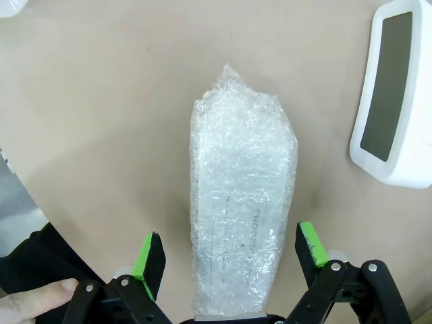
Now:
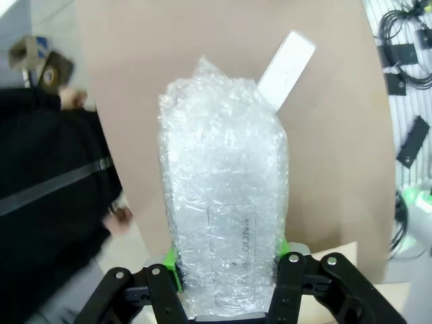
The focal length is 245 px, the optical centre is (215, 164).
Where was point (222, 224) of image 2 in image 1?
moved
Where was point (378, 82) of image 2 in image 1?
out of view
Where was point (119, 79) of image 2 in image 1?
[78, 201]
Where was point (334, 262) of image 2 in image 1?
on the gripper
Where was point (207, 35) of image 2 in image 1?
[211, 51]
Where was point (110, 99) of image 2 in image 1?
[82, 235]
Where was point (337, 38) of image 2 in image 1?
out of view
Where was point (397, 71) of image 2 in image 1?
out of view
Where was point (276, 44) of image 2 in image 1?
[360, 29]
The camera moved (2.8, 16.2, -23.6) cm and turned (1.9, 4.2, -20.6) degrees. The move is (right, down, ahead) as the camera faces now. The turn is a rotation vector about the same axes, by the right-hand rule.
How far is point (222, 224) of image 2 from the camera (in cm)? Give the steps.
Match in image 1: it moved, so can't triangulate
Estimated depth ≈ 10.4 cm
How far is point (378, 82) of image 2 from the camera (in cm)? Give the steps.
Match in image 1: out of view, so can't triangulate
Estimated depth ≈ 39.5 cm
